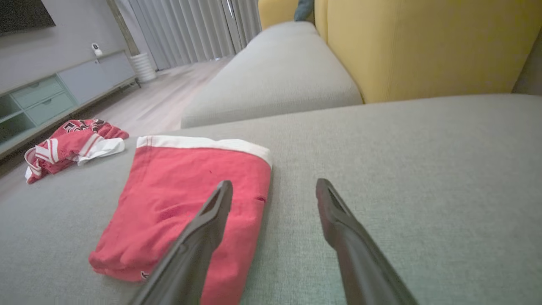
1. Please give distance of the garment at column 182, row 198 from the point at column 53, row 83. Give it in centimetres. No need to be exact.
259
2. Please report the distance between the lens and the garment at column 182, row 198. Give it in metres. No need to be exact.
0.19
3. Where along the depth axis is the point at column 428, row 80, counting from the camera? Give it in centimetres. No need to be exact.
45
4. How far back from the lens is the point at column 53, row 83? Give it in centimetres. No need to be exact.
178
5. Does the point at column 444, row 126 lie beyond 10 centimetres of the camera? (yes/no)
yes
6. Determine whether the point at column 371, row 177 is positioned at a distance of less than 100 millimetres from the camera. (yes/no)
no
